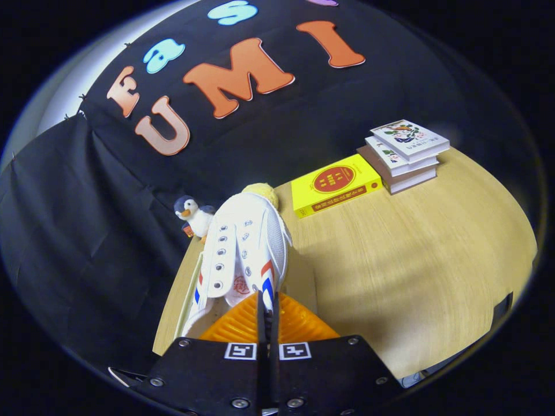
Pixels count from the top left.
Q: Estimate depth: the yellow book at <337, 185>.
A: 0.520m
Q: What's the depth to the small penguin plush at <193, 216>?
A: 0.683m
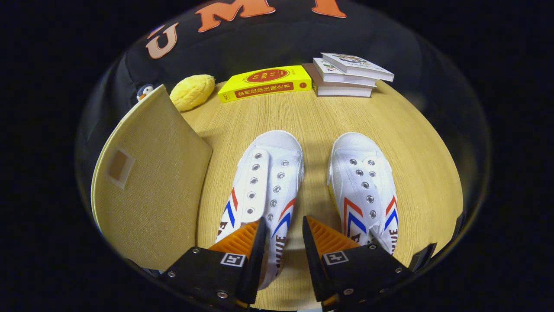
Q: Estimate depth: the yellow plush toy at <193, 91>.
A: 0.324m
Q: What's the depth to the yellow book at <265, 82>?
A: 0.324m
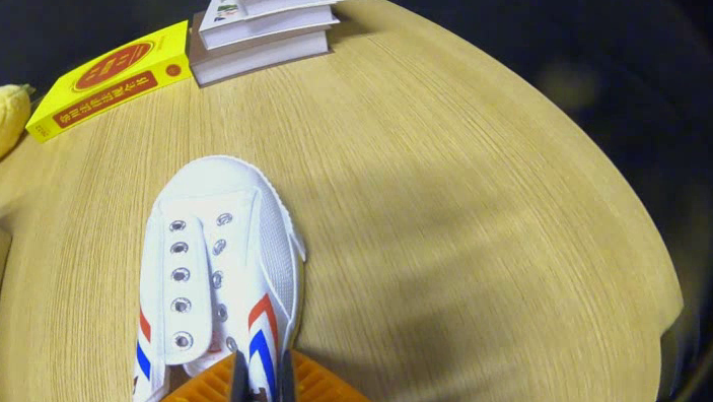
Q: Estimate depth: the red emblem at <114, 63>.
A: 0.349m
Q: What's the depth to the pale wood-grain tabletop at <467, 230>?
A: 0.190m
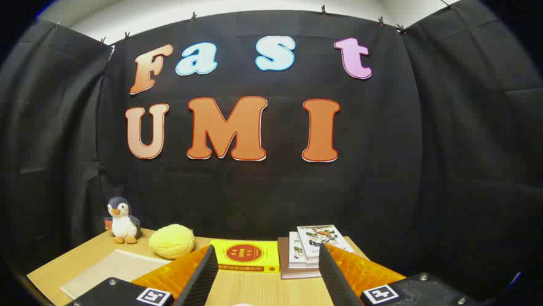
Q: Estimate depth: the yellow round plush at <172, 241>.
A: 0.540m
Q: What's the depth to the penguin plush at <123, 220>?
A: 0.606m
